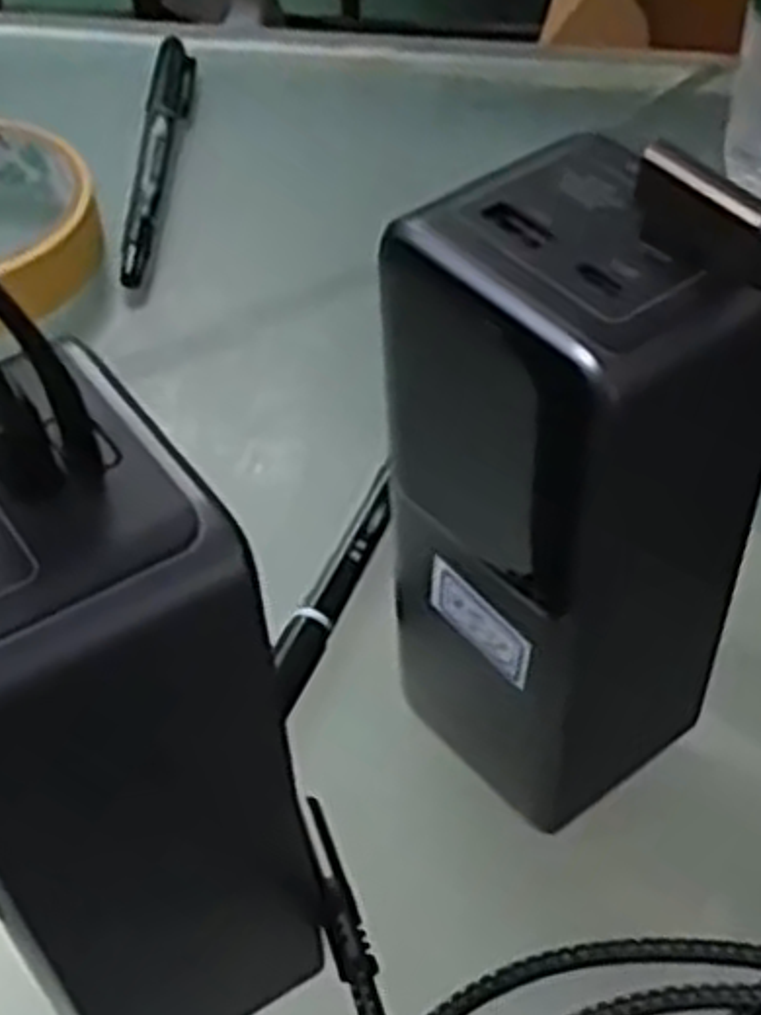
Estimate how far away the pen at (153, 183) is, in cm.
43.1
